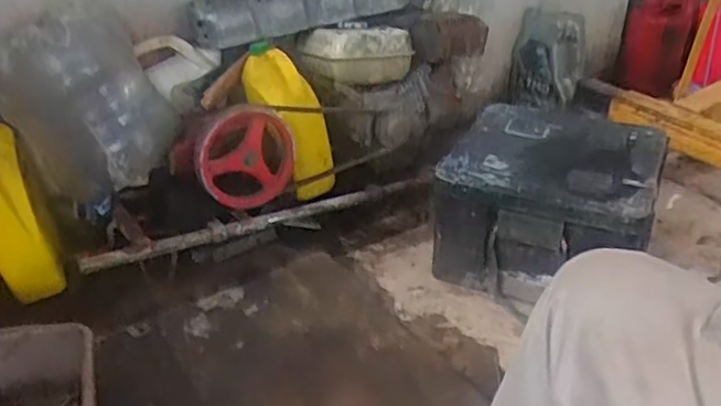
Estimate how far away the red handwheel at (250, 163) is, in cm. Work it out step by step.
Opposite edges: (244, 104), (244, 210)
True size: about 19.2 cm
Size in the image = 210 - 104 = 106 px
Focal length: about 680 px
Depth = focal length * true size / size in the image = 680 * 19.2 / 106 = 123.2 cm
